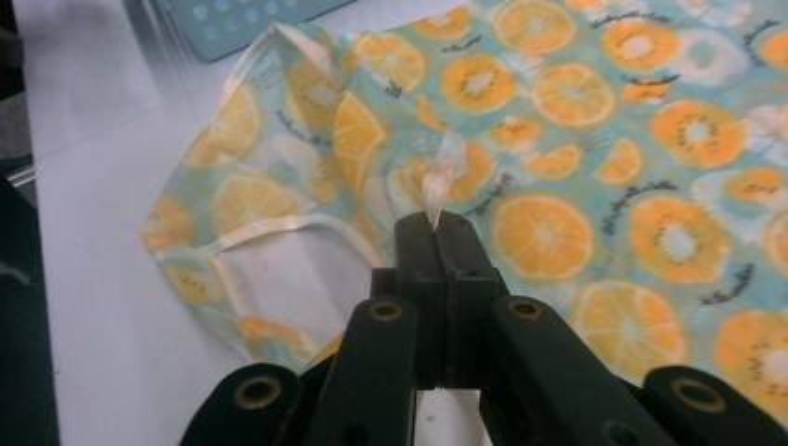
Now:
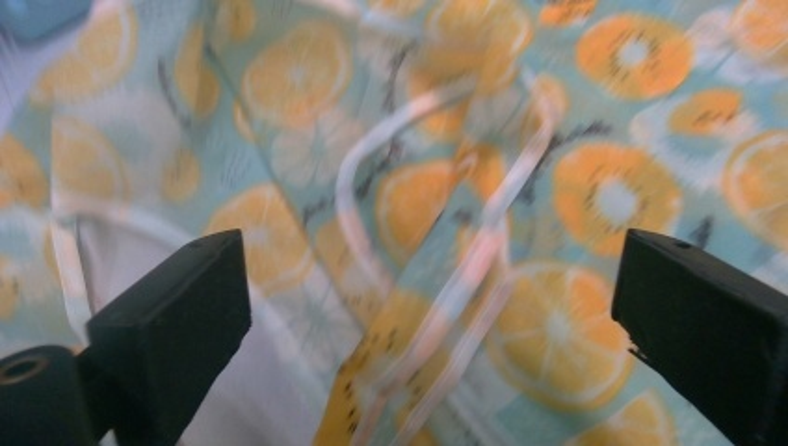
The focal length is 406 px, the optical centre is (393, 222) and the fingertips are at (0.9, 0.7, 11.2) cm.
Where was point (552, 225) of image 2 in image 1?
[626, 253]
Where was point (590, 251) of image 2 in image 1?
[656, 276]
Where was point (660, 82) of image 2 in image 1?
[717, 157]
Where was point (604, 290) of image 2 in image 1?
[666, 307]
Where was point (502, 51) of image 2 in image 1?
[591, 115]
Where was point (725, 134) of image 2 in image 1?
[768, 203]
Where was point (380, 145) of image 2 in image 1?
[492, 176]
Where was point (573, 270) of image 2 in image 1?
[642, 289]
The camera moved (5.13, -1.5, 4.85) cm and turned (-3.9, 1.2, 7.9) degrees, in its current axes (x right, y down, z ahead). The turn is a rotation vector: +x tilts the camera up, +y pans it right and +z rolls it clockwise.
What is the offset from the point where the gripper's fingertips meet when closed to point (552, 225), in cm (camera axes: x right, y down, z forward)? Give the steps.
Same point in image 1: (626, 253)
Lens distortion: small
Without the rotation = (626, 253) rotated by (3.9, -1.2, -7.9) degrees = (615, 194)
Shift in x = 615 − 552 = 63 px
Pixels from centre = 615 − 393 = 222 px
Depth = (focal length × move right − pixels from centre × move ahead) ÷ shift = (406 × 5.13 − 222 × 4.85) ÷ 63 = (2082.78 − 1076.7) ÷ 63 = 1006.08 ÷ 63 = 16.0 cm
Right of the camera = (x − centre x) × depth ÷ focal length = (552 − 393) × 16.0 ÷ 406 = 6.3 cm
Down from the camera = (y − centre y) × depth ÷ focal length = (225 − 222) × 16.0 ÷ 406 = 0.1 cm
From the fingertips = (right, down, depth) − fingertips = (6.3, 0.1, 16.0) − (0.9, 0.7, 11.2) = (5.4, -0.6, 4.8) cm
Would the fingertips close on that exact spot? no
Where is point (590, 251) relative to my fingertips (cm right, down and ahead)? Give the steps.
Same point in image 1: (656, 276)
Lens distortion: small
Without the rotation = (656, 276) rotated by (3.9, -1.2, -7.9) degrees = (646, 212)
Shift in x = 646 − 590 = 56 px
Pixels from centre = 646 − 393 = 253 px
Depth = (focal length × move right − pixels from centre × move ahead) ÷ shift = (406 × 5.13 − 253 × 4.85) ÷ 56 = (2082.78 − 1227.05) ÷ 56 = 855.73 ÷ 56 = 15.3 cm
Right of the camera = (x − centre x) × depth ÷ focal length = (590 − 393) × 15.3 ÷ 406 = 7.4 cm
Down from the camera = (y − centre y) × depth ÷ focal length = (251 − 222) × 15.3 ÷ 406 = 1.1 cm
From the fingertips = (right, down, depth) − fingertips = (7.4, 1.1, 15.3) − (0.9, 0.7, 11.2) = (6.5, 0.4, 4.1) cm
Would the fingertips close on that exact spot? no
